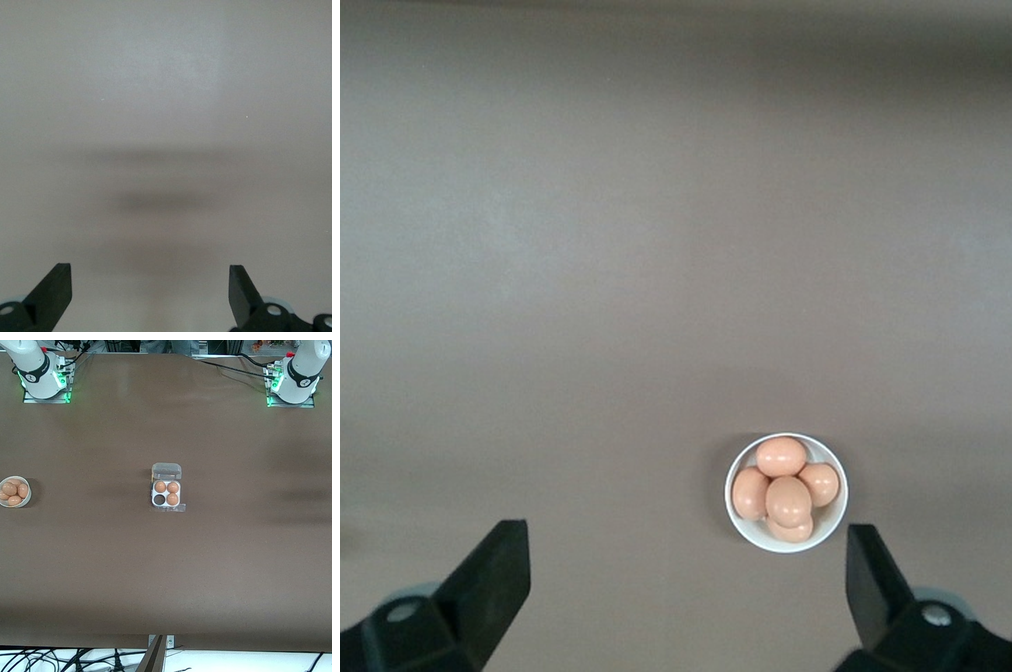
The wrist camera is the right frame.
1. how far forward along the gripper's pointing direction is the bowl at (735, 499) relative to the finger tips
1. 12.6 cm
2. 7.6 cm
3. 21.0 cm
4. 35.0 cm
4
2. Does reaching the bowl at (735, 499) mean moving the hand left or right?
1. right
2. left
1
